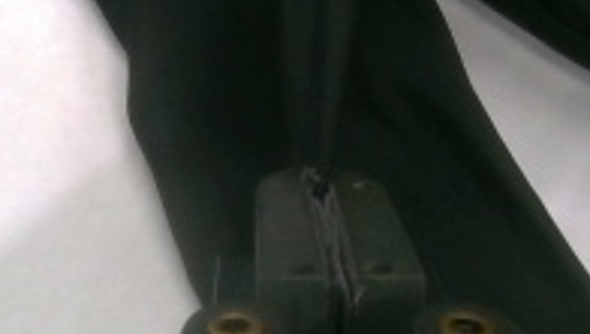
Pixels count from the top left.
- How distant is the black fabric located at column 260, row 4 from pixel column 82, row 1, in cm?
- 4.8cm
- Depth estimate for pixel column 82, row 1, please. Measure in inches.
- 6.8in
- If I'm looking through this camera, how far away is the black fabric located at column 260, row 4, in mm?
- 182mm
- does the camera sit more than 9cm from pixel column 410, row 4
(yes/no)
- Yes
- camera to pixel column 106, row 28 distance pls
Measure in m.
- 0.172m
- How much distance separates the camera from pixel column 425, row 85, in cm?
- 20.3cm
